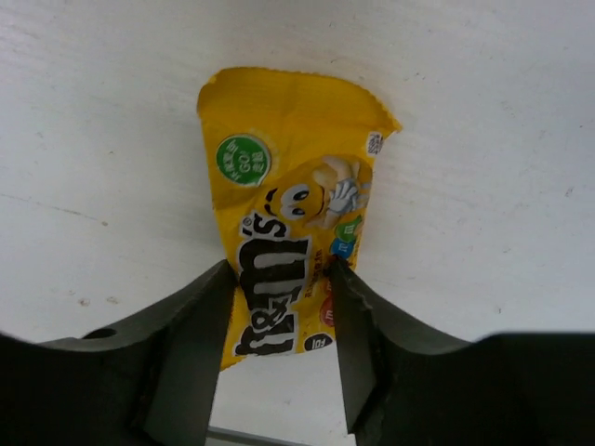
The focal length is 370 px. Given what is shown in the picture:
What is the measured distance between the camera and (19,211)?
14.8cm

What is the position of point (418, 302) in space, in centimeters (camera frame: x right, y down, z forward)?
(5.7, 3.5, 17.1)

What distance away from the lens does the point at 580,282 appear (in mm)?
161

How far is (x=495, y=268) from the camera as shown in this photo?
0.16 meters

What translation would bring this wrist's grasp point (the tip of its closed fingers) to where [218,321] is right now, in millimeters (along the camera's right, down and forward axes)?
(-20, 14, -30)

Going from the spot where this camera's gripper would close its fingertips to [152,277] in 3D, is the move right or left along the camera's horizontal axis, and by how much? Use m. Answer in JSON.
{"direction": "left", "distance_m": 0.061}

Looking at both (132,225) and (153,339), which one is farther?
(132,225)

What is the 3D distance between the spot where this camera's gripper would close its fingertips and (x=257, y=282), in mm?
18

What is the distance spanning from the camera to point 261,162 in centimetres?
10.9

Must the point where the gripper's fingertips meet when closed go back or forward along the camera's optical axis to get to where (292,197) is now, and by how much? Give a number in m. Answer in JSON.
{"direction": "back", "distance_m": 0.032}

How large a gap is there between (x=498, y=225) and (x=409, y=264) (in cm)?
3.8

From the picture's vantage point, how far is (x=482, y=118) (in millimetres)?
120

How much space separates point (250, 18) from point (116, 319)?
156 millimetres

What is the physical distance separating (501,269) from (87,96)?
0.17m

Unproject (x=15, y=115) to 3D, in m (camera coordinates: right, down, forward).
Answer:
(-0.098, -0.039, 0.125)

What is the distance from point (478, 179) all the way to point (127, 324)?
123 millimetres

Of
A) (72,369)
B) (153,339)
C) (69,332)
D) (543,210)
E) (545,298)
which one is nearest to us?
(72,369)

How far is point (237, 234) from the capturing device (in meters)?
0.12

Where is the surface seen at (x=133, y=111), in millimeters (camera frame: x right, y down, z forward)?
(-56, -40, 122)

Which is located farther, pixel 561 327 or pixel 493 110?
pixel 561 327

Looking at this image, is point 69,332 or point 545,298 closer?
point 545,298

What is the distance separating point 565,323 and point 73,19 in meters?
0.24

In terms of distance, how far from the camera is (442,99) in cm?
11.7

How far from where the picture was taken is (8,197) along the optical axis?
144mm

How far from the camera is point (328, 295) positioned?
14.4 centimetres

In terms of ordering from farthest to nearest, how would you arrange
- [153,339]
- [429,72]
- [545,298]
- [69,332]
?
[69,332], [545,298], [429,72], [153,339]

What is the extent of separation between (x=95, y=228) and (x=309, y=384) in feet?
0.47
